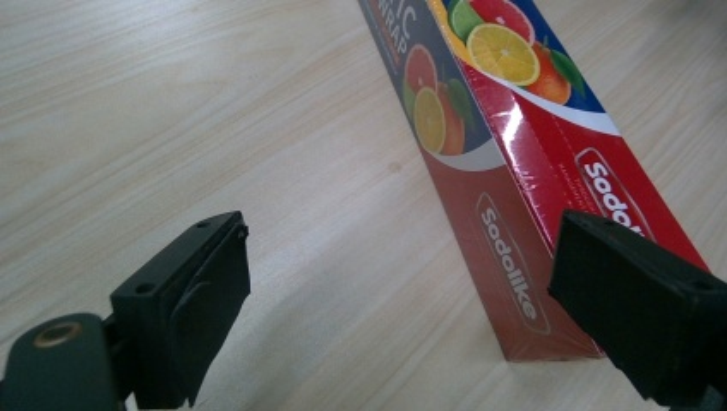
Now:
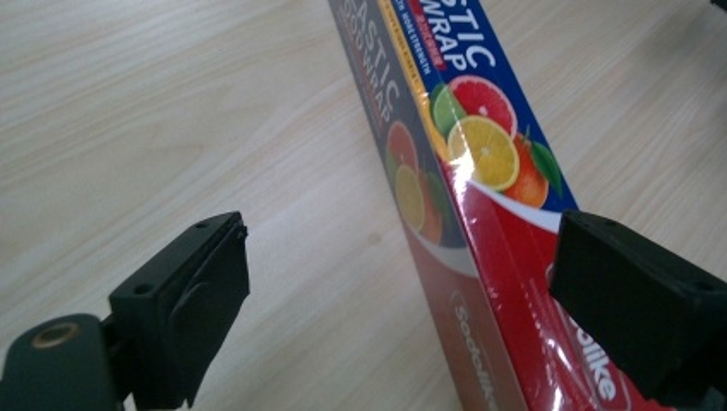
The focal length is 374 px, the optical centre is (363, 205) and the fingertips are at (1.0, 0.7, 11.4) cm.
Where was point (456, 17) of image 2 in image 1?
out of view
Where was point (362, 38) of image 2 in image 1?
out of view
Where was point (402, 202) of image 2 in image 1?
[421, 129]
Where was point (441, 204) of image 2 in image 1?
[463, 107]
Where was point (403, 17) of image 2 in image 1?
out of view
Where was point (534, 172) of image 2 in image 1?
[555, 74]
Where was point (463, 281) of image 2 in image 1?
[490, 178]
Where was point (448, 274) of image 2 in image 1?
[472, 180]
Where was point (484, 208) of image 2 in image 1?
[507, 99]
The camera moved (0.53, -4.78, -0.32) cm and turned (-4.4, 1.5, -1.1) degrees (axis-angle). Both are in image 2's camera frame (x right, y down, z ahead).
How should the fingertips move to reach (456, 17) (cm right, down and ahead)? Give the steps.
Same point in image 1: out of view, so can't triangulate
Estimated depth ≈ 16.4 cm
Right of the camera = (x - centre x) × depth / focal length = (456 - 363) × 16.4 / 374 = 4.1 cm
Down from the camera = (y - centre y) × depth / focal length = (17 - 205) × 16.4 / 374 = -8.2 cm
From the fingertips = (right, down, depth) - fingertips = (4.1, -8.2, 16.4) - (1.0, 0.7, 11.4) = (3.1, -8.9, 5.0) cm
Would closing now pinch that exact spot? no
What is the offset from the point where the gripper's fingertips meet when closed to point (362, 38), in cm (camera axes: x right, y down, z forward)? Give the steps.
Same point in image 1: out of view, so can't triangulate
Estimated depth ≈ 18.7 cm
Right of the camera = (x - centre x) × depth / focal length = (362 - 363) × 18.7 / 374 = 0.0 cm
Down from the camera = (y - centre y) × depth / focal length = (38 - 205) × 18.7 / 374 = -8.3 cm
From the fingertips = (right, down, depth) - fingertips = (0.0, -8.3, 18.7) - (1.0, 0.7, 11.4) = (-1.0, -9.0, 7.3) cm
Would closing now pinch that exact spot? no
